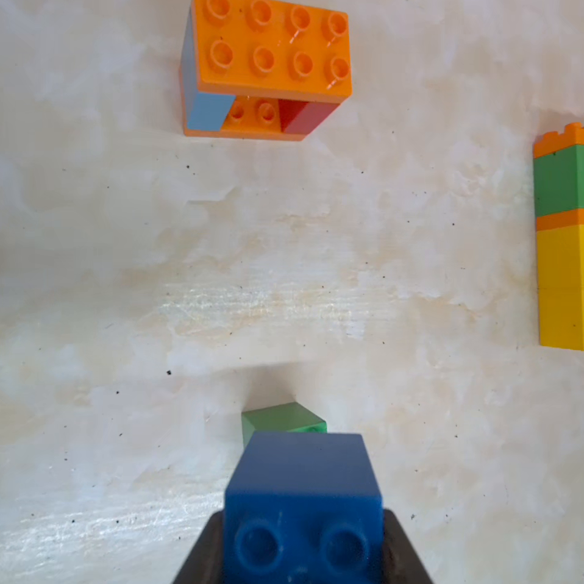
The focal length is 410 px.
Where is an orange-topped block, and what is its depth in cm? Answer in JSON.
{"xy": [269, 47], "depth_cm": 15.9}
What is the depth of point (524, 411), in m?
0.29
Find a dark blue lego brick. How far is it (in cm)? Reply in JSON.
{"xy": [302, 514], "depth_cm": 7.8}
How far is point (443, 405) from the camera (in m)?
0.26
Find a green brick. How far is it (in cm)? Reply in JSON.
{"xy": [285, 417], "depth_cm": 20.1}
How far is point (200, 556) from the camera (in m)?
0.08
